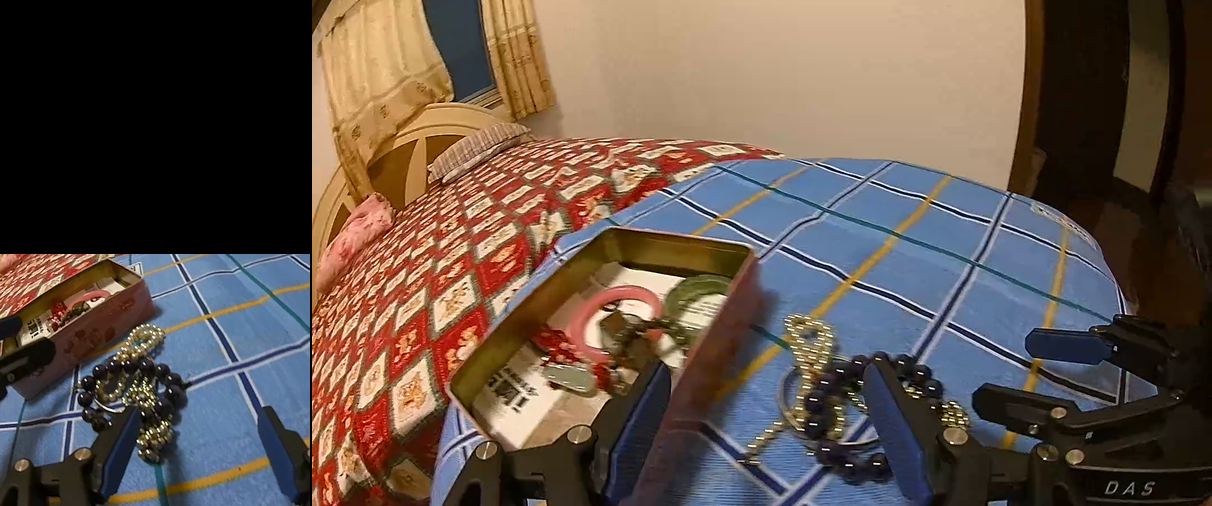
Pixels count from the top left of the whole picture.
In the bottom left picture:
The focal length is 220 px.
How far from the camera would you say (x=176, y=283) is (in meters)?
0.28

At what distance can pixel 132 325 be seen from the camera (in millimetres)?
251

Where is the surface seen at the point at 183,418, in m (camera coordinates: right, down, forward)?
(0.020, 0.028, 0.161)

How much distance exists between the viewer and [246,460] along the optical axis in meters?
0.12

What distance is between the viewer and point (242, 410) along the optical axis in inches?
5.76

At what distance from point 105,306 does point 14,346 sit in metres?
0.19

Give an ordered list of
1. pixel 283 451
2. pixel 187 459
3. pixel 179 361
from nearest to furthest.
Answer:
pixel 283 451 < pixel 187 459 < pixel 179 361

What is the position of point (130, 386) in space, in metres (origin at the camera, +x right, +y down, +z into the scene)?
(-0.022, 0.006, 0.198)

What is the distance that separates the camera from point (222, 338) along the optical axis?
0.637 feet

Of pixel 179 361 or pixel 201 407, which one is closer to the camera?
pixel 201 407

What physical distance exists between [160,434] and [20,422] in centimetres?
16.9

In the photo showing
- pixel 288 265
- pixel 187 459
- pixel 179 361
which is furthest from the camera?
pixel 288 265

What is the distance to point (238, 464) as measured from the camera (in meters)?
0.12

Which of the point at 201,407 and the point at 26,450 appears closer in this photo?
the point at 201,407

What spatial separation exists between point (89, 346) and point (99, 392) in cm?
6.9

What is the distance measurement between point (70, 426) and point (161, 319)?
5.89 inches

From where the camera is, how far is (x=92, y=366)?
0.23m

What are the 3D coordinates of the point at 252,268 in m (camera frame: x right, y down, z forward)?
(0.123, -0.143, 0.243)

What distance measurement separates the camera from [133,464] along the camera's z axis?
0.500ft

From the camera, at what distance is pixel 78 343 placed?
9.04 inches

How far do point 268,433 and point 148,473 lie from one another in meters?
0.09

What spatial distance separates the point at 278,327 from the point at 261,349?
0.03 m

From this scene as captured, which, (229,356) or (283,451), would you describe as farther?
(229,356)
